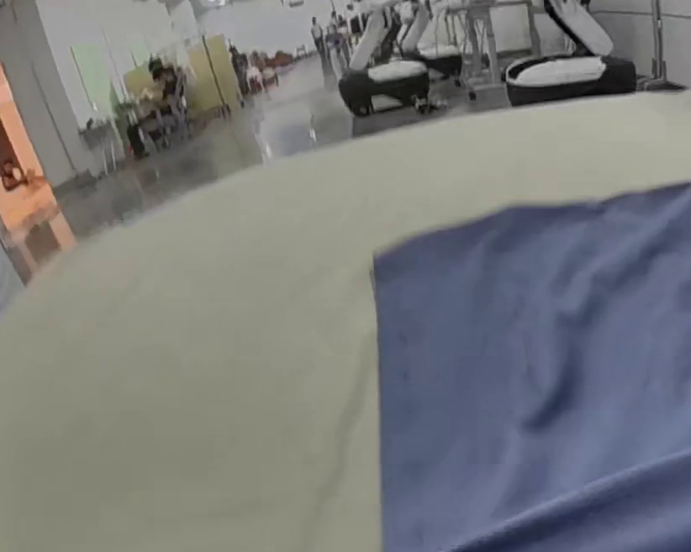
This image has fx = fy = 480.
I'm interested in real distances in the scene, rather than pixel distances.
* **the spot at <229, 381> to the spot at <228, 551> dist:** 0.17 meters
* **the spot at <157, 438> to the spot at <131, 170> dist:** 6.29 meters
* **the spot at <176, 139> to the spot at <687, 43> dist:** 6.25 meters
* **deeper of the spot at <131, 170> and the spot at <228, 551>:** the spot at <131, 170>
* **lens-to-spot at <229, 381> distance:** 0.40 meters
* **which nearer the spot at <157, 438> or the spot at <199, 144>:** the spot at <157, 438>
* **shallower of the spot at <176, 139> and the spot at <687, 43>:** the spot at <687, 43>
